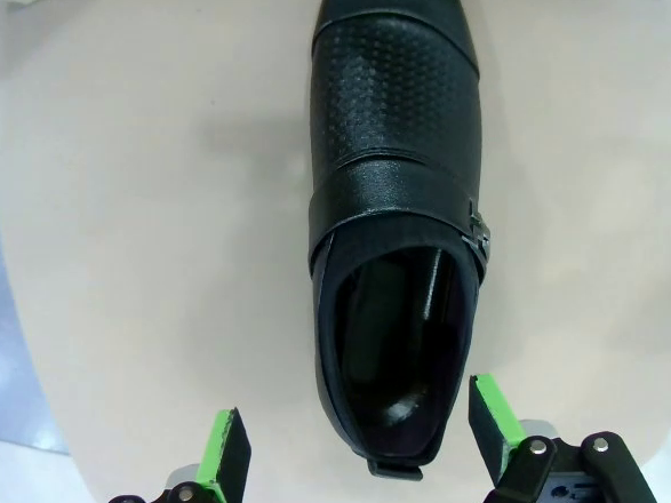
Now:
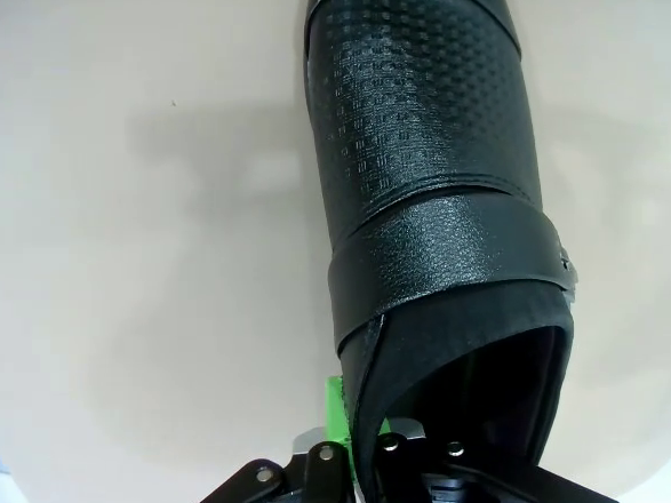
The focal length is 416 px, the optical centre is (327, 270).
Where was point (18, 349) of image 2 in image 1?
[76, 285]
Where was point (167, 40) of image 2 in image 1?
[212, 53]
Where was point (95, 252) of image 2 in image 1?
[149, 208]
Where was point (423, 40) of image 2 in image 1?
[387, 60]
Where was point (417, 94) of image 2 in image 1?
[373, 96]
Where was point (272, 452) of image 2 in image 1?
[275, 385]
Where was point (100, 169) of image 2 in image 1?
[157, 146]
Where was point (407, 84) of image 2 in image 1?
[368, 89]
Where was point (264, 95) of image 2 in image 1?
[282, 97]
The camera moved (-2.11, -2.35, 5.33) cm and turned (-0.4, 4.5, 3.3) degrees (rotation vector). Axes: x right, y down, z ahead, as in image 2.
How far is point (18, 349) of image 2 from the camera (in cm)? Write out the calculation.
In image 1: (76, 285)
Lens distortion: too large to triangulate
Estimated depth ~ 17.6 cm
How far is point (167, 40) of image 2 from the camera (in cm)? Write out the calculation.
In image 1: (212, 53)
Lens distortion: too large to triangulate
Estimated depth ~ 14.3 cm
